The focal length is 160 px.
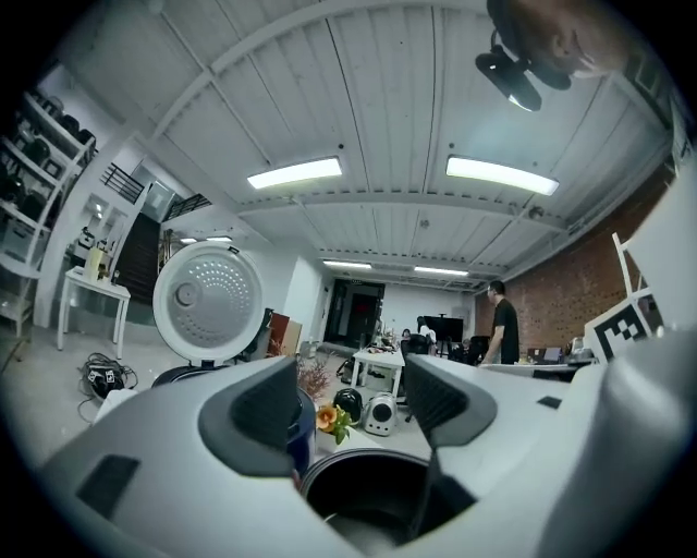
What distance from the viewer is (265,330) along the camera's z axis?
2790mm

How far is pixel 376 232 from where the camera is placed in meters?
3.101

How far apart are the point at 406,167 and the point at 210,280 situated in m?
2.086

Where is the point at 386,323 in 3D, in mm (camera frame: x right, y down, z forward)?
(935, 1293, 4462)

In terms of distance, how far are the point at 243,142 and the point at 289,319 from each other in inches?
117.52

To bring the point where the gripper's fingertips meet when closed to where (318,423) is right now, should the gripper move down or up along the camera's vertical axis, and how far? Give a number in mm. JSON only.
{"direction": "down", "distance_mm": 309}

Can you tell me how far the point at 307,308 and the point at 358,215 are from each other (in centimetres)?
264.9

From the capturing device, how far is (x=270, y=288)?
3393 millimetres

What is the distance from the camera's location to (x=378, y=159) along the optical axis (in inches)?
63.97

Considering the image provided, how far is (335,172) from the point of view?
1.454m

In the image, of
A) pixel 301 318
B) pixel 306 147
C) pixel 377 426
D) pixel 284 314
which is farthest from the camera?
pixel 301 318

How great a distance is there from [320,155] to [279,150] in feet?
1.737

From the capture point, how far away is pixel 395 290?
4728mm

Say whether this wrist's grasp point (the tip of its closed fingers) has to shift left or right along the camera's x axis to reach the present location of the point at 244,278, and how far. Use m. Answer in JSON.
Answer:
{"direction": "left", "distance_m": 0.281}

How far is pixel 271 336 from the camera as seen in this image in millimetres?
2953

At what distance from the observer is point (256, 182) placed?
1.649m

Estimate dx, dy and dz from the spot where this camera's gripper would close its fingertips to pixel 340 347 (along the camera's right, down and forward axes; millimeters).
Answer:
(-364, 1967, 4399)

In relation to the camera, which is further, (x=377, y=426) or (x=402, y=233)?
(x=402, y=233)

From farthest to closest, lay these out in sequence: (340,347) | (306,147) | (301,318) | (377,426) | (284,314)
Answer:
(340,347)
(301,318)
(284,314)
(306,147)
(377,426)

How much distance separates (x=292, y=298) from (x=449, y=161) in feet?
11.403

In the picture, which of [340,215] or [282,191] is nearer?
[282,191]

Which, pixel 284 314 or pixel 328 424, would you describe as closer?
pixel 328 424

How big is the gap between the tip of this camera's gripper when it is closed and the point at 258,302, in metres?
0.392

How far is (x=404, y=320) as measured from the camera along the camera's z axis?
14.422 feet

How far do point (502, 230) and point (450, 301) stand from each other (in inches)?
106.56

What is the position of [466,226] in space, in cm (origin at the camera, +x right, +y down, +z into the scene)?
(188.9, -84.7, 234.6)

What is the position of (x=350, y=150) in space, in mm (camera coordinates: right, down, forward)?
(-29, -1407, 1566)
